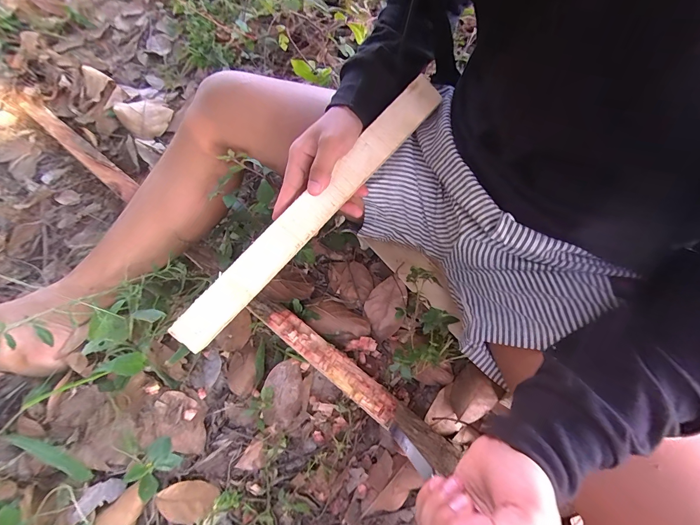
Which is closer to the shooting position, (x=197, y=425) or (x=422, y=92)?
(x=422, y=92)

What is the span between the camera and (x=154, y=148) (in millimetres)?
625

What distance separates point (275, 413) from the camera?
411mm

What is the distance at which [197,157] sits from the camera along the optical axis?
43.0cm

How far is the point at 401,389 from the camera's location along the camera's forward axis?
444 mm

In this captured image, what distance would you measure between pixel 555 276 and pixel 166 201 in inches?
18.21

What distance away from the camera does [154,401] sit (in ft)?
1.397

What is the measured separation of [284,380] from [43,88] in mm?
834

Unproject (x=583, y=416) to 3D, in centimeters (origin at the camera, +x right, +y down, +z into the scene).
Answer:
(15.8, 10.4, 21.9)

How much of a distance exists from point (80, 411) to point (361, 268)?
16.20 inches

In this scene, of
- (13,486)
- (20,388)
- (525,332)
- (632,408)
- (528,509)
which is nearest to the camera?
(528,509)

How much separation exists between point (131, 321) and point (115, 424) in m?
0.122

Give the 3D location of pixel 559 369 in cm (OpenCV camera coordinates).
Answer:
(16.2, 8.2, 25.2)

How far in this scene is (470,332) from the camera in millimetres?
369

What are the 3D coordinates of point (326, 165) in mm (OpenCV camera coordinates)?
(-24, -100, 340)

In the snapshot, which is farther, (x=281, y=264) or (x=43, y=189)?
(x=43, y=189)

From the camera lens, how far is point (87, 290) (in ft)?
1.414

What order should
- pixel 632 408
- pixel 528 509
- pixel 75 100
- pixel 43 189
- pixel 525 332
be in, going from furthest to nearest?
pixel 75 100 → pixel 43 189 → pixel 525 332 → pixel 632 408 → pixel 528 509

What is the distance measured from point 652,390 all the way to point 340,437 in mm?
324

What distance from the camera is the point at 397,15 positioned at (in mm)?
381

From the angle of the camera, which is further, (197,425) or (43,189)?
(43,189)

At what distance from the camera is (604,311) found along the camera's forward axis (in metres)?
0.299

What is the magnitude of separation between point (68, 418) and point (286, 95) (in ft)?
1.616
